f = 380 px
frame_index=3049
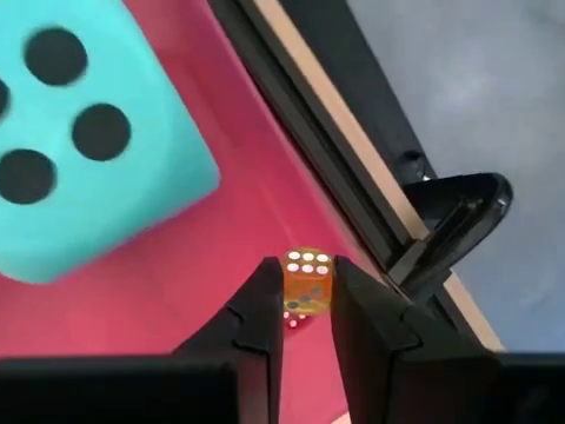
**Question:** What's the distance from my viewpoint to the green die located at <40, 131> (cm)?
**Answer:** roughly 10.7 centimeters

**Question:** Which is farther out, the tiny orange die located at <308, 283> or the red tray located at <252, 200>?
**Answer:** the red tray

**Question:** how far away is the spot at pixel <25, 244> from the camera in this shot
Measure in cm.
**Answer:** roughly 10.8 centimeters

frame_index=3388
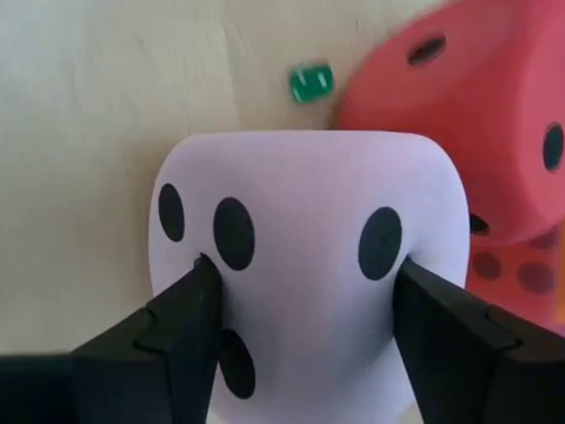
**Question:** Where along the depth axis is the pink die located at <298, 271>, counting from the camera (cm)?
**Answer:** roughly 8.1 centimeters

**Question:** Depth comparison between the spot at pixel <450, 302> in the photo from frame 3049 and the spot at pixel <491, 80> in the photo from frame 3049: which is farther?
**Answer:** the spot at pixel <491, 80> in the photo from frame 3049

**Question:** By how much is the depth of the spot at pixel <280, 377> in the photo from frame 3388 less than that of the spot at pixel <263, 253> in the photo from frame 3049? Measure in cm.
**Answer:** 11.0 centimeters

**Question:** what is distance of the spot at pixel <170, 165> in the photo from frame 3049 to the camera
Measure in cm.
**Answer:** roughly 11.3 centimeters

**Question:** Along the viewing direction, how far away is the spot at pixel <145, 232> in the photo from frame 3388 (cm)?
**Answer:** roughly 13.2 centimeters

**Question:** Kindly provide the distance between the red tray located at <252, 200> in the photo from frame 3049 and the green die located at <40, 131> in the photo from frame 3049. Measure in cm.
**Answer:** roughly 10.5 centimeters

